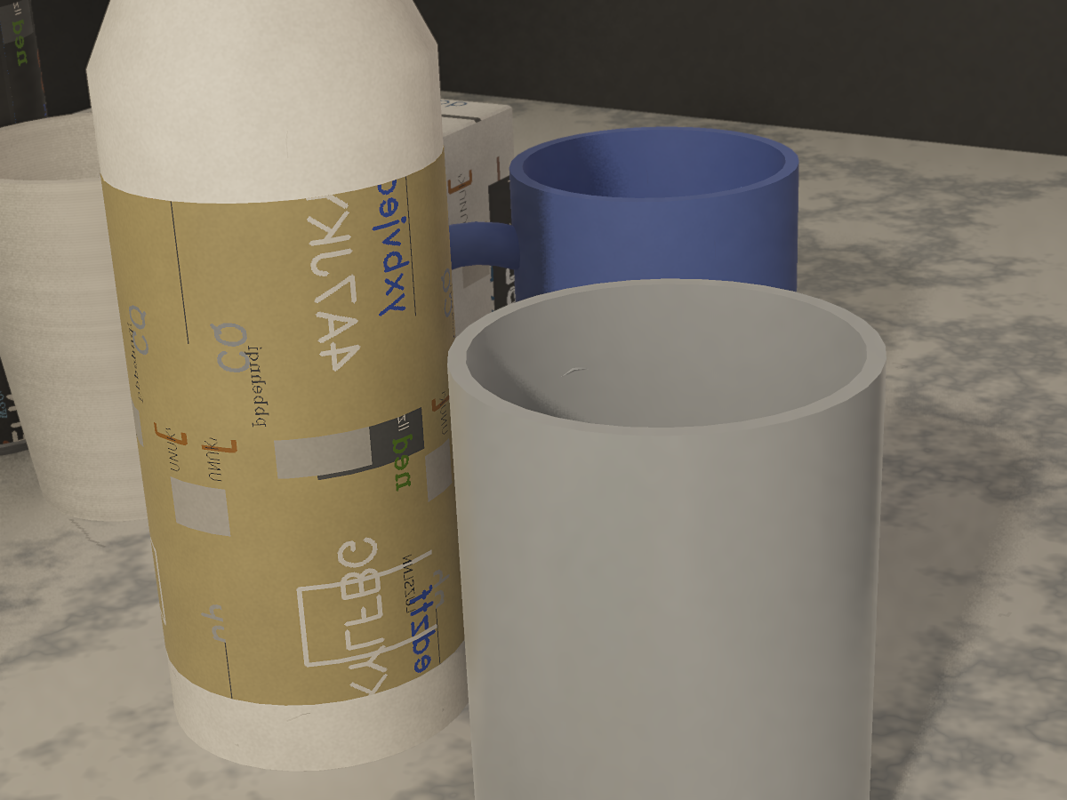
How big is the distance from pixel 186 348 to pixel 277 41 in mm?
58

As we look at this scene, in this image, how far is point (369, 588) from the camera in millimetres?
333

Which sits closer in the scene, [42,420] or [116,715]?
[116,715]

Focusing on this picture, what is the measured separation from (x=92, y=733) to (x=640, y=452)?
16.1 cm

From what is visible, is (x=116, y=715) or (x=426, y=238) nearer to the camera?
(x=426, y=238)

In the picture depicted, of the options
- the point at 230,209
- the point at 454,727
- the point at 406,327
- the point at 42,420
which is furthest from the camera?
the point at 42,420

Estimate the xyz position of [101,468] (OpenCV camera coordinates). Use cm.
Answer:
(-10.9, 1.7, 44.4)

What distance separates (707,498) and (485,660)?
54mm

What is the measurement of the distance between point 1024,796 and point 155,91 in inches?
7.94

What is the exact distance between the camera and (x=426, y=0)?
889 mm

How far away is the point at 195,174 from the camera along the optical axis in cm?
30.0

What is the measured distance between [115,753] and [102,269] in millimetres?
122

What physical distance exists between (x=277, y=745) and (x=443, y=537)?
0.052 meters

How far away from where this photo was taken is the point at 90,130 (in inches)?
18.55

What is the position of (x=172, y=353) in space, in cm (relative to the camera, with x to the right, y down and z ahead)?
(-6.5, -0.8, 31.7)

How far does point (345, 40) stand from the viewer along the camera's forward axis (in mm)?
299

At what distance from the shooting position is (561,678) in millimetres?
274

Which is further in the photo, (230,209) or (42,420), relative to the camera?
(42,420)

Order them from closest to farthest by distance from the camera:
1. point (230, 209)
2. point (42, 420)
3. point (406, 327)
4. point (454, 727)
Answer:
point (230, 209), point (406, 327), point (454, 727), point (42, 420)

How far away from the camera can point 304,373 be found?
313 millimetres

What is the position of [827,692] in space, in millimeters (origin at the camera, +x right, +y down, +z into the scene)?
(47, 46, 279)

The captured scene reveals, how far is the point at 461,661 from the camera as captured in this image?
0.359m

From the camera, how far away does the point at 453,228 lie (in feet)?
1.318
